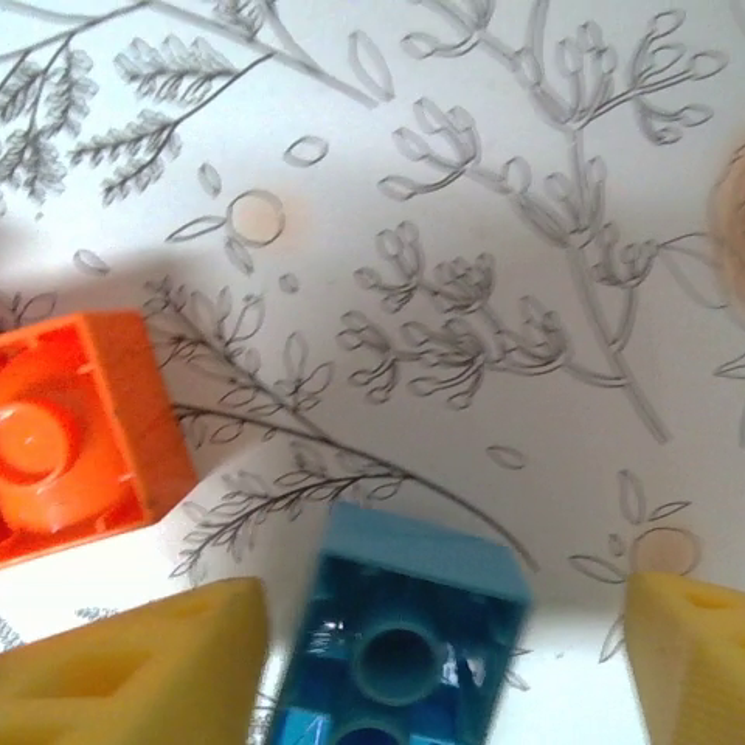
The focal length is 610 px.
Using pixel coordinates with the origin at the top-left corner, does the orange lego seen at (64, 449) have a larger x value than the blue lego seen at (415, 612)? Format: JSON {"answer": "no"}
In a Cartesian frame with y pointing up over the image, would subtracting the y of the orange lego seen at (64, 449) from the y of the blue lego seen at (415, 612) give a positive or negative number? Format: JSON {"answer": "negative"}
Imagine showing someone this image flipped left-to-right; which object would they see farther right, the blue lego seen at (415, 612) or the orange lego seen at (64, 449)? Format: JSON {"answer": "the orange lego"}
